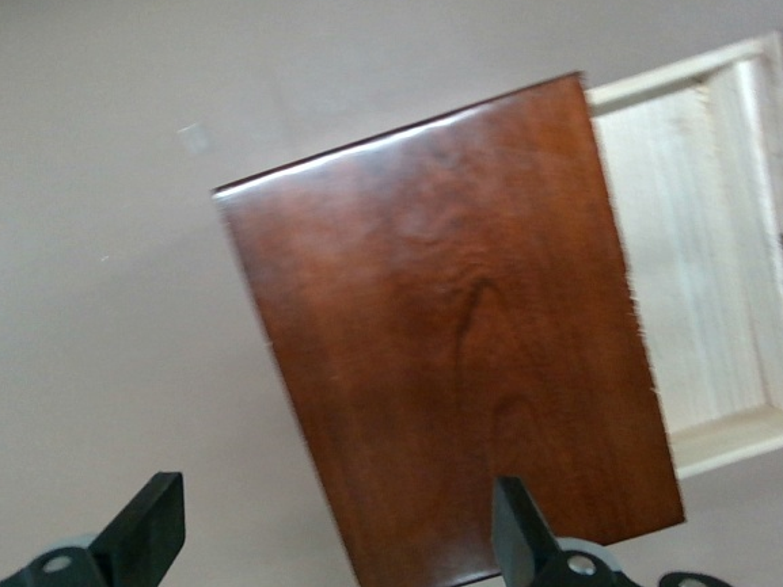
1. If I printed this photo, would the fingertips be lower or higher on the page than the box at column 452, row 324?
Lower.
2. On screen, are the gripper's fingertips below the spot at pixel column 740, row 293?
Yes.
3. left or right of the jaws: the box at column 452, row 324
Right.
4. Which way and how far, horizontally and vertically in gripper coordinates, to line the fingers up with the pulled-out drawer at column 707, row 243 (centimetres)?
Right by 30.0 cm, then up by 7.6 cm.
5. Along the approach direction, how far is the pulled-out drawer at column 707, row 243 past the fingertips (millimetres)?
296 mm.
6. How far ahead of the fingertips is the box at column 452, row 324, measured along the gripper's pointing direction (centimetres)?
20.7 cm.
